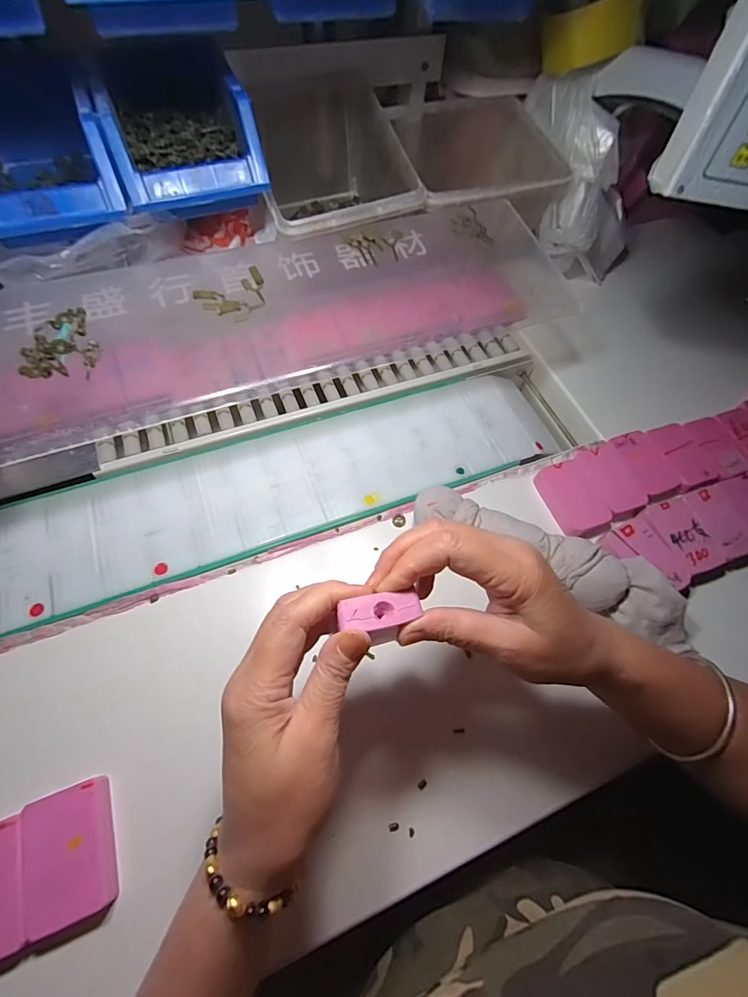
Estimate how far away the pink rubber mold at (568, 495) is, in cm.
40.7
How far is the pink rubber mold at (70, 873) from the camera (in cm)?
26.6
